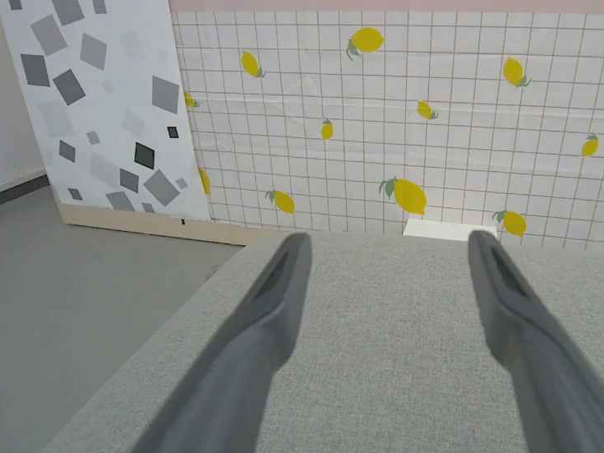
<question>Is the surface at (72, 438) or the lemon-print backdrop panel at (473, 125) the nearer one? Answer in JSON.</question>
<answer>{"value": "surface at (72, 438)"}</answer>
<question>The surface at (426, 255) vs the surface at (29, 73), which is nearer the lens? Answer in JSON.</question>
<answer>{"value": "surface at (426, 255)"}</answer>
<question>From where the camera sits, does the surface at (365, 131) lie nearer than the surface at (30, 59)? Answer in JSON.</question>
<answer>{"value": true}</answer>
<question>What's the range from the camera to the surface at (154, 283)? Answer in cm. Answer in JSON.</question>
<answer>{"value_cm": 111.9}</answer>
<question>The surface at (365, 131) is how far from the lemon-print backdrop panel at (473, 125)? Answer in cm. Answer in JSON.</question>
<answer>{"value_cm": 24.9}</answer>
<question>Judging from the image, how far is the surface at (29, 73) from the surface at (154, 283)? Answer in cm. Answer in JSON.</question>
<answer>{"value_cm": 69.3}</answer>
